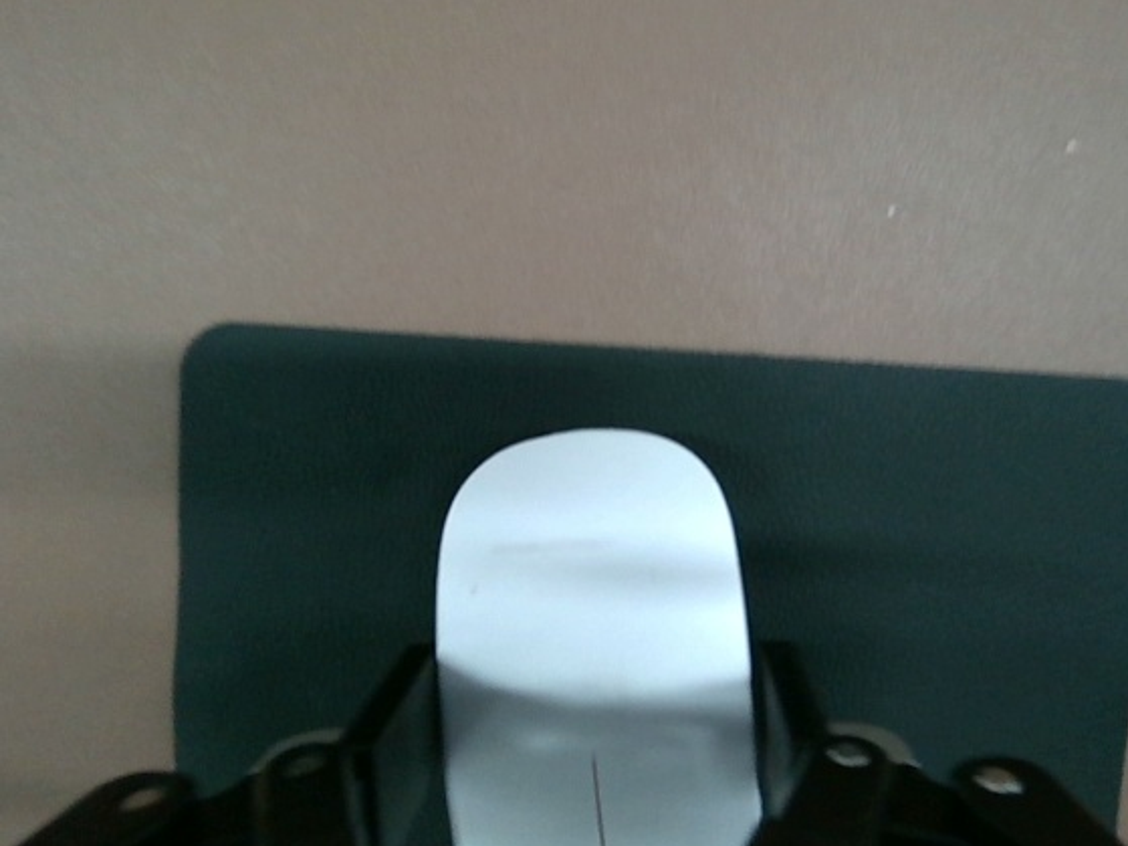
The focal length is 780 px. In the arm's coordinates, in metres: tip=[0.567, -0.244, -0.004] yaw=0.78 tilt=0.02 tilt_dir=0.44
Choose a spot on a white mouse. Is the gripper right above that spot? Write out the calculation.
White mouse: pixel (592, 594)
Where the gripper would land: (602, 676)
Gap right in the image ≈ -0.001 m
Gap up in the image ≈ 0.025 m
Image right, in the arm's axes = (cos(yaw), sin(yaw)) = (cos(0.78), sin(0.78)) = (0.711, 0.703)
Image up, in the arm's axes = (-sin(yaw), cos(yaw)) = (-0.703, 0.711)
Move = gap right · image right + gap up · image up = -0.001 · (0.711, 0.703) + 0.025 · (-0.703, 0.711) = (-0.018, 0.017) m
New position = tip + move = (0.567, -0.244) + (-0.018, 0.017) = (0.549, -0.227) m
Distance to move = √((-0.018)² + 0.017²) = 0.025 m
Lined up (within 0.02 m)? 0.025 ≥ 0.02, so no
